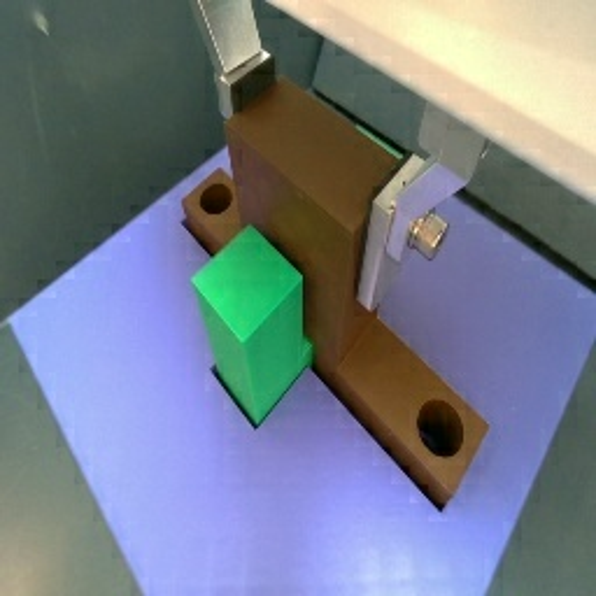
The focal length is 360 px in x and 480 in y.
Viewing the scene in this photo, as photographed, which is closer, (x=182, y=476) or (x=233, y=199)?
(x=182, y=476)

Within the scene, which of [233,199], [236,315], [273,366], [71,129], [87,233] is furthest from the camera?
[87,233]

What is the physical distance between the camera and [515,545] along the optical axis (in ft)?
0.622

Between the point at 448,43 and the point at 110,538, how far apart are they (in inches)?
8.79

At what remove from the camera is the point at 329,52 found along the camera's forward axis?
368 mm

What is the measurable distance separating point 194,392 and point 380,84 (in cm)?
27.9

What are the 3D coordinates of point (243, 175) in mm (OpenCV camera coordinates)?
(-19, -36, 144)

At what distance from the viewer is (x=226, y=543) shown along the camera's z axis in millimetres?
144

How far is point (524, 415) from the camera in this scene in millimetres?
165

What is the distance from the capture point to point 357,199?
115mm

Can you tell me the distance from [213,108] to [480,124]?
29.7 cm

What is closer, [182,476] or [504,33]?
[504,33]

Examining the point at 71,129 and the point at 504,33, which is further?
the point at 71,129

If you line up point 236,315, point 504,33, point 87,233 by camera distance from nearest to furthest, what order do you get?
point 504,33
point 236,315
point 87,233

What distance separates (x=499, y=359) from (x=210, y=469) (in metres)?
0.144

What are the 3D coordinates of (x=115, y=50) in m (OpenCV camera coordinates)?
(-0.126, -0.133, 0.258)

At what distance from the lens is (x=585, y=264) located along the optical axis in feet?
0.859

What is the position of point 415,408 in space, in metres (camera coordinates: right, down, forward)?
(0.055, 0.037, 0.160)

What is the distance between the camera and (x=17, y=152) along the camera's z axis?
9.33 inches

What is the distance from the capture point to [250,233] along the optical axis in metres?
0.147

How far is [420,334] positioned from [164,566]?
14.0 cm

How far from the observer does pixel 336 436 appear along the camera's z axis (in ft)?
0.533

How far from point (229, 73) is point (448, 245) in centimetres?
14.5
